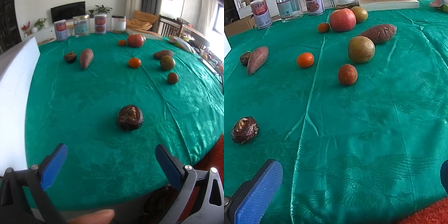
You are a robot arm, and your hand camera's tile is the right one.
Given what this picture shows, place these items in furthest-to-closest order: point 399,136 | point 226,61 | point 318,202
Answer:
point 226,61
point 399,136
point 318,202

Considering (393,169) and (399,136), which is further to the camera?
(399,136)

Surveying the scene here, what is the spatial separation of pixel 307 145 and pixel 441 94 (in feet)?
0.637

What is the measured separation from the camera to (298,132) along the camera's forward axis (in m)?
0.239

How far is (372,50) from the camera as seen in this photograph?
30.4 centimetres

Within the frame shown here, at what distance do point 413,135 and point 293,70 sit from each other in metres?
0.255

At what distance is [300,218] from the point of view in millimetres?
163

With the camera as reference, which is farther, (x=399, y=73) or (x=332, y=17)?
(x=332, y=17)

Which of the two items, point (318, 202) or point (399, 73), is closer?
point (318, 202)

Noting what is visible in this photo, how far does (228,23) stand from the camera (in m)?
2.723

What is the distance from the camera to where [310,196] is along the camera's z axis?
0.577 ft

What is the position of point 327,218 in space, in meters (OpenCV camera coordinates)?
(-0.010, 0.102, 0.159)

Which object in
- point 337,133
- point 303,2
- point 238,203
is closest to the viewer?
point 238,203

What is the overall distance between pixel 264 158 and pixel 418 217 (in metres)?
0.186

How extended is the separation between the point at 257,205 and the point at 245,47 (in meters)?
0.575

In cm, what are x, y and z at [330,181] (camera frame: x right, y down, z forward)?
(-0.7, 7.1, 18.4)

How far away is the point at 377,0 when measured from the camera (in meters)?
0.557

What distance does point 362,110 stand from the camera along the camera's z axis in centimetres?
24.4

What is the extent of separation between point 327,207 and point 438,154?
0.128 metres

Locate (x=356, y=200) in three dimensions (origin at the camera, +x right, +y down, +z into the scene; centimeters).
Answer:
(1.7, 8.5, 16.4)

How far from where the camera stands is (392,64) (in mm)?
306

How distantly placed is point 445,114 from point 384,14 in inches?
16.72

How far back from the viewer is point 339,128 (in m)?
0.231
